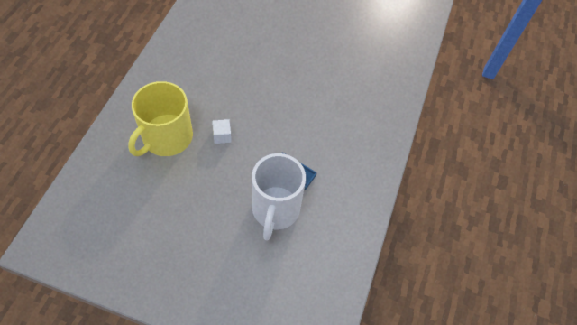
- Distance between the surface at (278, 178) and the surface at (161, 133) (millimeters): 198
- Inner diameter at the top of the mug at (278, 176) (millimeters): 69
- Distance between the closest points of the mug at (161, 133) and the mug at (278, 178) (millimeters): 150
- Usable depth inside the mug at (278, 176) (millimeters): 101
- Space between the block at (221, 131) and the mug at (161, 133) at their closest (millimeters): 36
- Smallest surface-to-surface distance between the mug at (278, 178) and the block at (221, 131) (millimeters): 106
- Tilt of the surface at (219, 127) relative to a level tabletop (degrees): 0
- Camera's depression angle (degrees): 60
